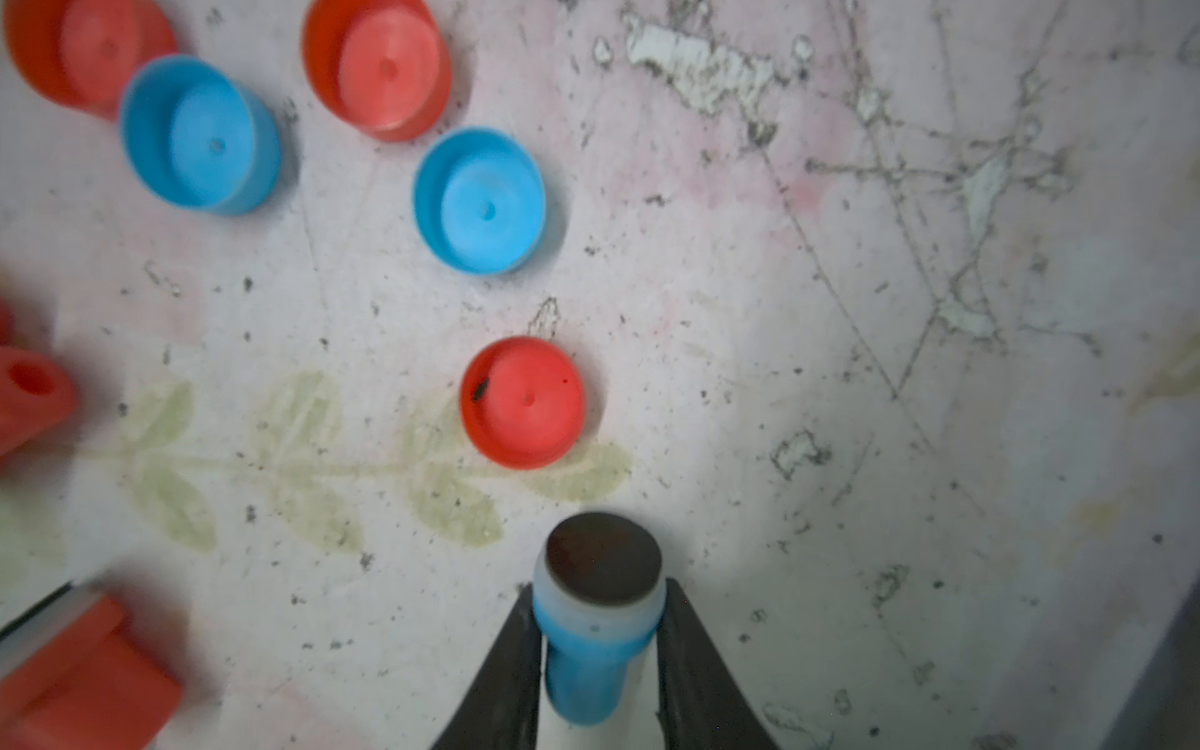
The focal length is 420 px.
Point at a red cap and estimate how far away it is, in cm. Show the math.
Position in the image: (524, 402)
Edges: (460, 408), (585, 398)
Size in pixels = sqrt((585 - 460)^2 + (408 - 398)^2) = 125 px
Physical size: about 2.7 cm
Depth = focal length * physical size / size in pixels = 420 * 2.7 / 125 = 9.1 cm
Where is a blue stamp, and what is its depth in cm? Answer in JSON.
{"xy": [600, 624], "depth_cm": 7.5}
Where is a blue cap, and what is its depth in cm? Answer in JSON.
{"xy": [481, 200], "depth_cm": 8.8}
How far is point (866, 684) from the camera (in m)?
0.103
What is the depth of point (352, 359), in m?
0.094
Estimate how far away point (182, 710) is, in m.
0.105
